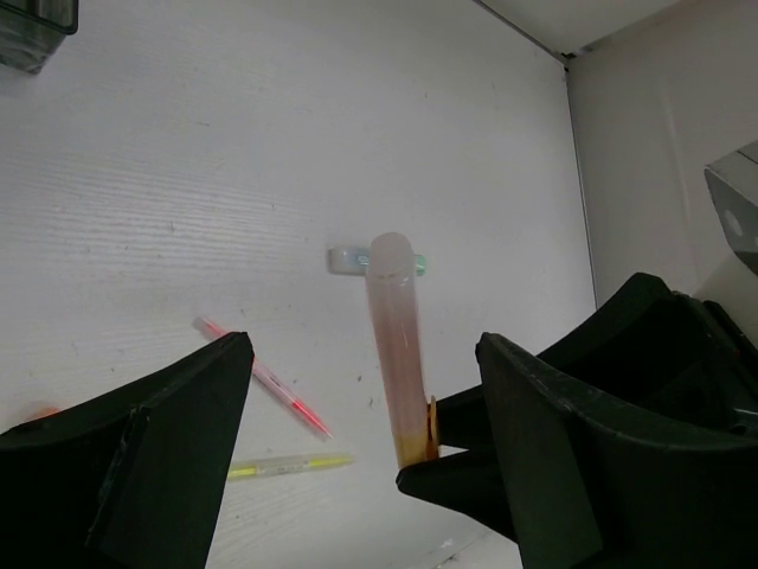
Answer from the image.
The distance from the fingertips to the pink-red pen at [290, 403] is twenty-five centimetres.
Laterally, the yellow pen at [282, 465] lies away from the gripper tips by seven centimetres left.
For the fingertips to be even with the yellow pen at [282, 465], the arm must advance four centimetres.
